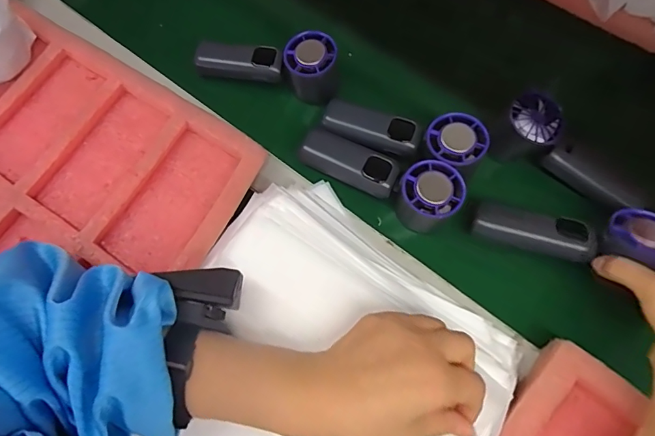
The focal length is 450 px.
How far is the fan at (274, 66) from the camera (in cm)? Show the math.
Opposite edges: (199, 43), (337, 80)
True span ~ 15.0 cm
Span in the image = sqrt((337 - 199)**2 + (80 - 43)**2) = 143 px
Depth = focal length * true span / span in the image = 450 * 15.0 / 143 = 47.2 cm
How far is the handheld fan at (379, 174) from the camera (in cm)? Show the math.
Opposite edges: (315, 128), (456, 213)
True span ~ 16.3 cm
Span in the image = sqrt((456 - 315)**2 + (213 - 128)**2) = 165 px
Depth = focal length * true span / span in the image = 450 * 16.3 / 165 = 44.5 cm
